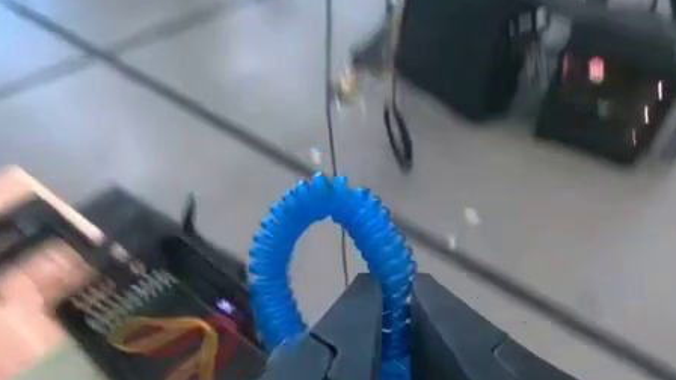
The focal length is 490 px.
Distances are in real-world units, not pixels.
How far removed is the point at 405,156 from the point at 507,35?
0.694 meters

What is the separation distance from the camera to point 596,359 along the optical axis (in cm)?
145.9

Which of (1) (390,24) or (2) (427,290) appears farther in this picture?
(1) (390,24)

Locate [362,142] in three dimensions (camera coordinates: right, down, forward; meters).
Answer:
(0.116, -0.215, 2.254)

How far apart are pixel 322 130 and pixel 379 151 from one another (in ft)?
0.992

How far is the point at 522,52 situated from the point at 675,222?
98.9cm

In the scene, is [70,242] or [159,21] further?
[159,21]

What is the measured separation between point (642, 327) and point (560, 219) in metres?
0.515

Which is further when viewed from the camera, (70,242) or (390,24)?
(390,24)

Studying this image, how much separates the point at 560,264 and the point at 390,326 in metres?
1.849

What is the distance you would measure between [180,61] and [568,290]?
2255 millimetres

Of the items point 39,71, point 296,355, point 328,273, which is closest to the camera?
point 296,355

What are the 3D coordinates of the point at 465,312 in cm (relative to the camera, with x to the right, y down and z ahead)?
(2.2, 2.1, 8.2)

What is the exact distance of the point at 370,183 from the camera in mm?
2047

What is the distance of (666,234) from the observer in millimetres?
1875

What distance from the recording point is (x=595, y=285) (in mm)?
1678

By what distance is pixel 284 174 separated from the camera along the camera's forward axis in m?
2.075

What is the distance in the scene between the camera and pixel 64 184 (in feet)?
6.474

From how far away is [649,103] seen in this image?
6.690 feet

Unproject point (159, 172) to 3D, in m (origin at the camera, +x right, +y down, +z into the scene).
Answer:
(-0.737, -0.069, 2.052)

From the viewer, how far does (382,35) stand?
287.7cm

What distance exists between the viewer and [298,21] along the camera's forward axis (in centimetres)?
320.6

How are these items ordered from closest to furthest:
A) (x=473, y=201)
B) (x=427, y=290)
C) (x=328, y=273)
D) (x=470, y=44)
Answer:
(x=427, y=290)
(x=328, y=273)
(x=473, y=201)
(x=470, y=44)
